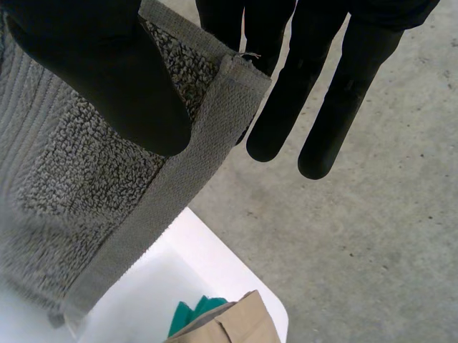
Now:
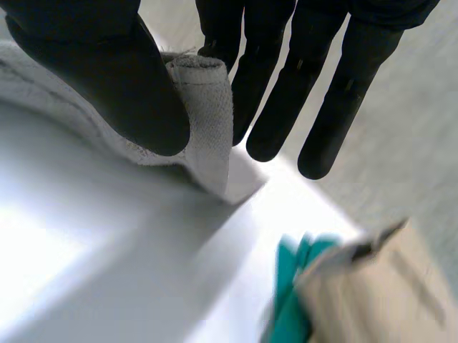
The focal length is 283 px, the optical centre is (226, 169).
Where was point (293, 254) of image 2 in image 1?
[189, 312]
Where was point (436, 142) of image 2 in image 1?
[314, 214]
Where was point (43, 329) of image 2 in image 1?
out of view
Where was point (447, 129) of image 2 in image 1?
[320, 205]
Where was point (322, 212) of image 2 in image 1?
[232, 269]
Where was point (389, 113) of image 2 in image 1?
[281, 191]
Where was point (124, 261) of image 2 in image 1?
[49, 331]
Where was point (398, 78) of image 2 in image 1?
[286, 166]
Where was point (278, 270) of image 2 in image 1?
[173, 326]
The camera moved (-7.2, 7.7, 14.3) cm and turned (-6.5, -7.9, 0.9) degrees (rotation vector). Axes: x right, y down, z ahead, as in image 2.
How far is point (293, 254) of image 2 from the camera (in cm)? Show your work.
Match in image 1: (189, 312)
Lens distortion: small
Without the rotation = (189, 312) rotated by (6.5, 7.9, -0.9) degrees = (231, 273)
Shift in x = 231 − 293 = -62 px
Pixels from centre = 231 − 226 = 5 px
Depth = (focal length × move right − pixels from centre × move ahead) / shift = (283 × (-7.2) − 5 × 14.3) / (-62) = (-2037.6 − 71.5) / (-62) = -2109.1 / (-62) = 34.0 cm
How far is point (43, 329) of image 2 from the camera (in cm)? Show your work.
Match in image 1: out of view, so can't triangulate
Depth ≈ 15.1 cm
